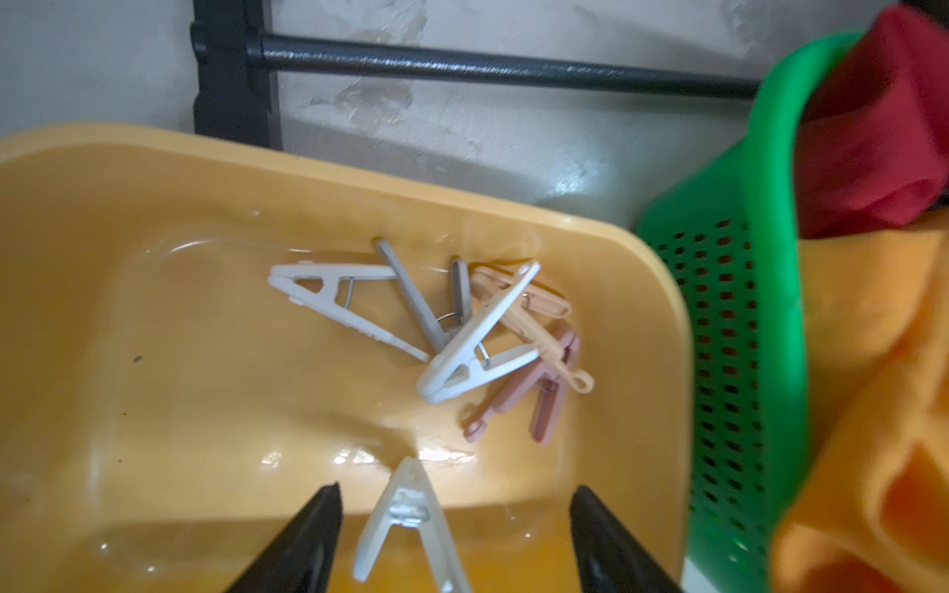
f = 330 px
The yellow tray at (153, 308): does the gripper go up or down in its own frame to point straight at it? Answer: Up.
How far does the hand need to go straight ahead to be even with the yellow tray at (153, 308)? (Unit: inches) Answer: 1.9in.
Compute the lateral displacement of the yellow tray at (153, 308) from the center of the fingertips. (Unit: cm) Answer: 11.7cm left.
